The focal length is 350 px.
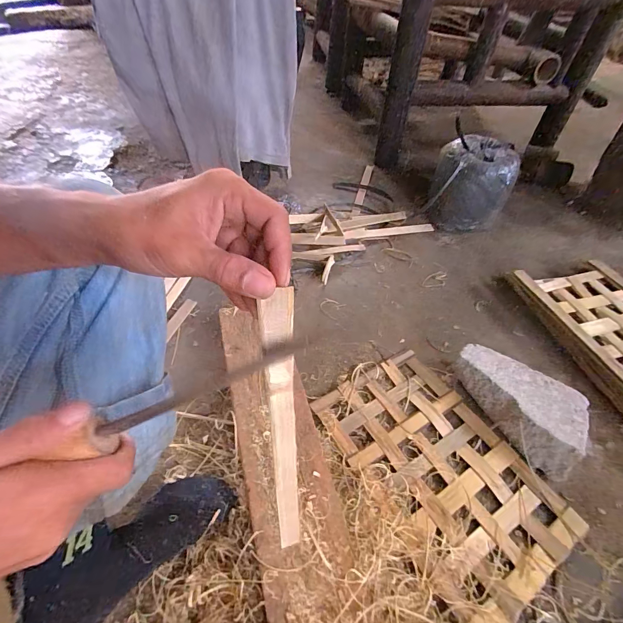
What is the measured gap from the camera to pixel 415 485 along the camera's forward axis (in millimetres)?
491

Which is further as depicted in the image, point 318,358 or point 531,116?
point 531,116

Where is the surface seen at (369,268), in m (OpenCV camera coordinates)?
(0.136, -0.100, 0.811)

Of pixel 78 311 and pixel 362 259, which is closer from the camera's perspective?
pixel 78 311

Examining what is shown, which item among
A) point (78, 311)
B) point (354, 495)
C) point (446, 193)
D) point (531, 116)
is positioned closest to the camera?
point (78, 311)

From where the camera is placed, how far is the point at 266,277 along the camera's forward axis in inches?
7.83

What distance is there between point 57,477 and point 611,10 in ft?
4.478

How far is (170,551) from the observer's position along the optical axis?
0.392 meters

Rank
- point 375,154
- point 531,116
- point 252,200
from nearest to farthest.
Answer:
point 252,200 → point 375,154 → point 531,116

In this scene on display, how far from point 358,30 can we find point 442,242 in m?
1.116

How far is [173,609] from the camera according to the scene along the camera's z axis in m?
0.396

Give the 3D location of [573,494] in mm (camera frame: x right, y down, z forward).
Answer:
(375, 262, 494)

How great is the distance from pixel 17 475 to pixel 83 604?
11.53 inches

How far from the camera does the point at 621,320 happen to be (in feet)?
2.159

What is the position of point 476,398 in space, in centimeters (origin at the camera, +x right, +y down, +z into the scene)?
(27.6, 14.6, 57.9)

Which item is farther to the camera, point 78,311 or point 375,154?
point 375,154

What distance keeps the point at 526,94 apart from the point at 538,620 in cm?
123.2

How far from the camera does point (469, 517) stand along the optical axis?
0.467 metres

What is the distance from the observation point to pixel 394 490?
483mm

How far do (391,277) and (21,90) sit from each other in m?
1.856

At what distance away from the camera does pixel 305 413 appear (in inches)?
20.59

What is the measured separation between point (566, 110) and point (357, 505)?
1220mm

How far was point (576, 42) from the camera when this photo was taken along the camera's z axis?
910 millimetres
